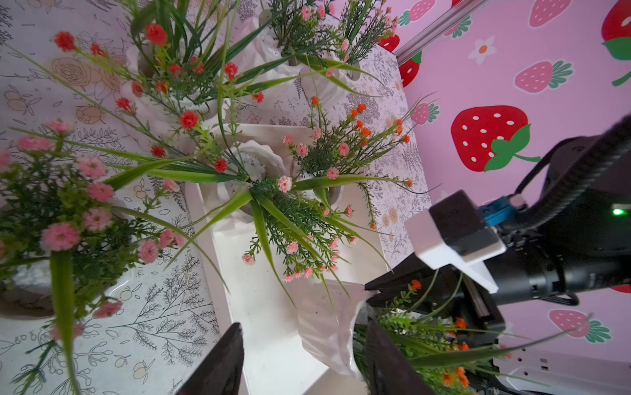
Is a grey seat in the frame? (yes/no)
No
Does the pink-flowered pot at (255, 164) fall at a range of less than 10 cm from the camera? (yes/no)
No
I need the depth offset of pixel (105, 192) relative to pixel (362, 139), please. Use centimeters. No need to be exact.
-12
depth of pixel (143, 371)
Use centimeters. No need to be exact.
21
